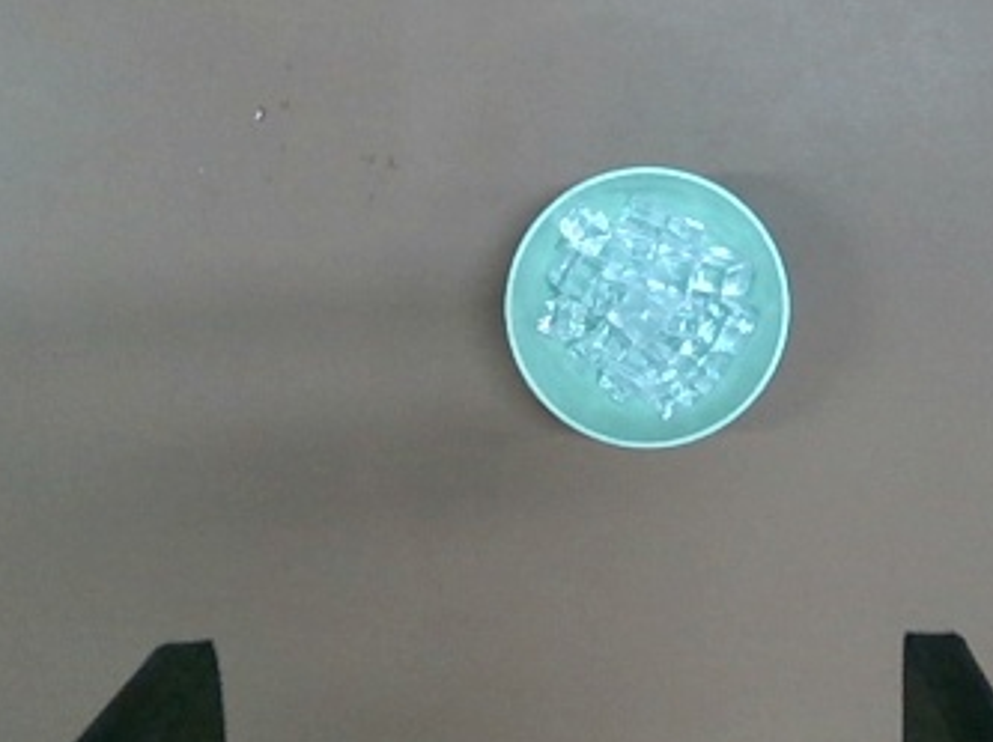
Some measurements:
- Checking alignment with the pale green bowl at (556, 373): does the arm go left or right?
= left
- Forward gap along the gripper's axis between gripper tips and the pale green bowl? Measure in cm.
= 40.6
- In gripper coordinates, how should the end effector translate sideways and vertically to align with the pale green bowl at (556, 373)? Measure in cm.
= 2.6 to the left / 5.5 down
